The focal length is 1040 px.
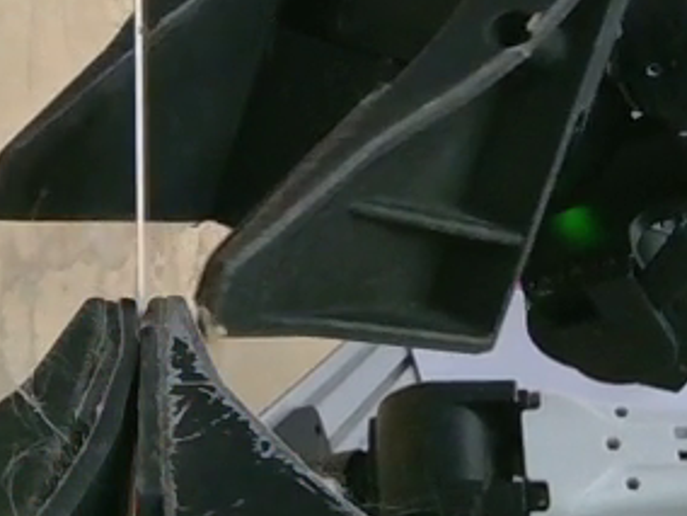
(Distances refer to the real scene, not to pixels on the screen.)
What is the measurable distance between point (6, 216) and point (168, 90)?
47 millimetres

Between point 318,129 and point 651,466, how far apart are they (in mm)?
283

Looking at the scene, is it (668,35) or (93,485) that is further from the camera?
(668,35)

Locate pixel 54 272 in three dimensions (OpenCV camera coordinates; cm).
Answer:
(-12.9, 0.7, 45.1)

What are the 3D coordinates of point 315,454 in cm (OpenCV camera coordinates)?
(-1.8, 10.8, 59.7)

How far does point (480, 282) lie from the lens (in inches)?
8.36

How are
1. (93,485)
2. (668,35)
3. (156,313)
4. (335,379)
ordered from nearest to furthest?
(93,485) < (156,313) < (668,35) < (335,379)

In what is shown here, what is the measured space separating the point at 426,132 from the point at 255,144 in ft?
0.213

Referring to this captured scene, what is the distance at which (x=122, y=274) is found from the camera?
1.631ft

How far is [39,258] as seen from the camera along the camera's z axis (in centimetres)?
44.3

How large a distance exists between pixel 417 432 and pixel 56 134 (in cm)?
32.4

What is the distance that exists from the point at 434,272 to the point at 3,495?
0.141 metres

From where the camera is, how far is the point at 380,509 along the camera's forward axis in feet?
1.592

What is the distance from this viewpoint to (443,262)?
0.692 ft

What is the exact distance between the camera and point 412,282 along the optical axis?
206 mm

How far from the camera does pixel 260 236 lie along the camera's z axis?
16.4 centimetres

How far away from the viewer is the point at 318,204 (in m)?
0.172

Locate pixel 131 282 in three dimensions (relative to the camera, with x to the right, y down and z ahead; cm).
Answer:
(-10.5, 1.2, 50.5)

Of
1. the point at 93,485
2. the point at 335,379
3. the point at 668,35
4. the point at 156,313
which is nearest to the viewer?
the point at 93,485

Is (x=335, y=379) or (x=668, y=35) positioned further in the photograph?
(x=335, y=379)

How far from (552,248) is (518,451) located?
0.583 ft

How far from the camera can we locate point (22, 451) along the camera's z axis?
0.086m
